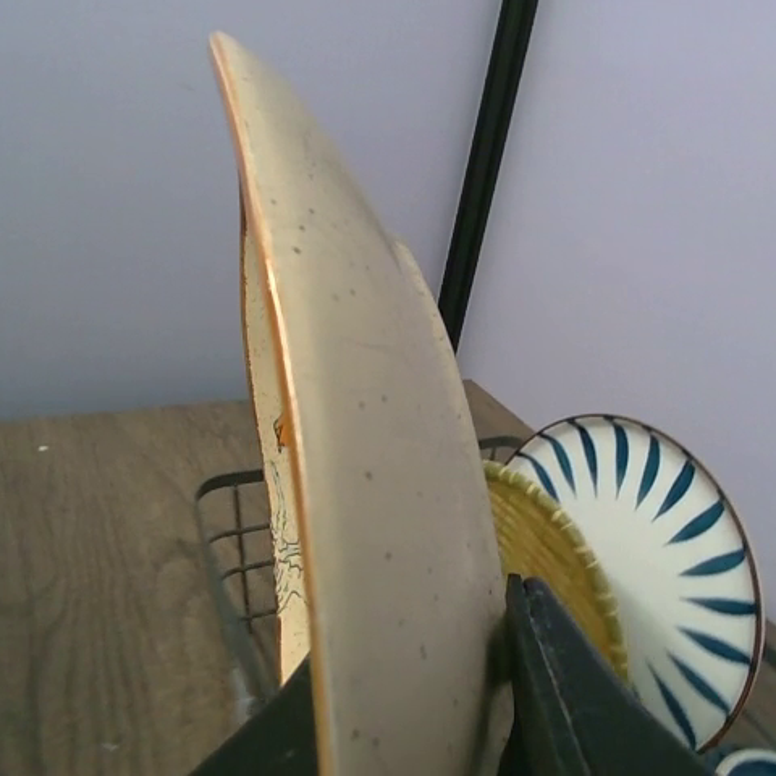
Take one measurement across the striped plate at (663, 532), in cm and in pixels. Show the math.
Actual size ~ 17.7 cm
Edge pixels: (580, 416), (743, 705)
Apparent size = sqrt((743 - 580)**2 + (705 - 416)**2) = 332 px
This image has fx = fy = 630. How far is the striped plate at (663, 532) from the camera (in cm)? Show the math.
Depth = focal length * actual size / apparent size = 630 * 17.7 / 332 = 33.6 cm
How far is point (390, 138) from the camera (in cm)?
70.7
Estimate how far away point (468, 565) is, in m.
0.084
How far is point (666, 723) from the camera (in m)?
0.334
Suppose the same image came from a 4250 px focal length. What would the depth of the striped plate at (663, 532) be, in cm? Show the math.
Depth = focal length * actual size / apparent size = 4250 * 17.7 / 332 = 226.6 cm
